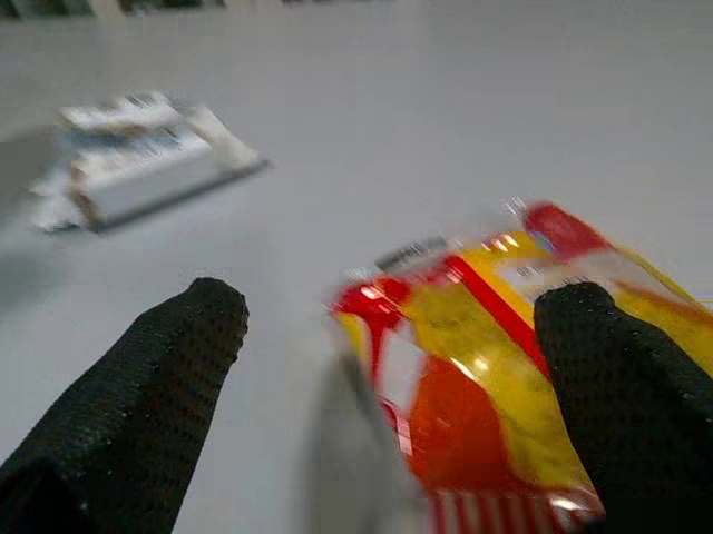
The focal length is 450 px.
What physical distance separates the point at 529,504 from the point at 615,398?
1.86 inches

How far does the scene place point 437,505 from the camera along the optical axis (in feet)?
0.368

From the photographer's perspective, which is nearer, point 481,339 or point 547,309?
point 547,309

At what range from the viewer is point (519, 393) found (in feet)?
0.402

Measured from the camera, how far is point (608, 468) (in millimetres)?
74

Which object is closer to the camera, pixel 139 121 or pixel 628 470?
pixel 628 470

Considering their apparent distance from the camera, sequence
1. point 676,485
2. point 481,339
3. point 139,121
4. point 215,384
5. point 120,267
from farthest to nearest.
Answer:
point 139,121 > point 120,267 > point 481,339 > point 215,384 > point 676,485

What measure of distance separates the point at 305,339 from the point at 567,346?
0.098 m

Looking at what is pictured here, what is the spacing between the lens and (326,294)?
0.597 feet

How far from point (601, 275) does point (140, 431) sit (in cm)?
14.6

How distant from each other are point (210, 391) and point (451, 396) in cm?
7.2

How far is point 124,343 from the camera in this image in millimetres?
71

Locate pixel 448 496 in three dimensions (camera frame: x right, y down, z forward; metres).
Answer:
(0.023, 0.059, 0.112)

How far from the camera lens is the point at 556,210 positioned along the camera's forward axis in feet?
0.603

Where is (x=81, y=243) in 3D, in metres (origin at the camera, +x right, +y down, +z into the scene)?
(-0.138, -0.009, 0.225)

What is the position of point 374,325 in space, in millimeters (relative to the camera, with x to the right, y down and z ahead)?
(6, 22, 153)

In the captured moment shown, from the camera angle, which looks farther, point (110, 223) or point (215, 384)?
point (110, 223)

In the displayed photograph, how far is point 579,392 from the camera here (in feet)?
0.273

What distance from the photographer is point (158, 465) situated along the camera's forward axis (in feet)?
0.214

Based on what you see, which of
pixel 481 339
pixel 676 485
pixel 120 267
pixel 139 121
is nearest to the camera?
pixel 676 485

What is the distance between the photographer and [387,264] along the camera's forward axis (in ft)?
0.626

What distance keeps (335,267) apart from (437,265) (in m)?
0.044

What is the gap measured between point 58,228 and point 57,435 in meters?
0.221
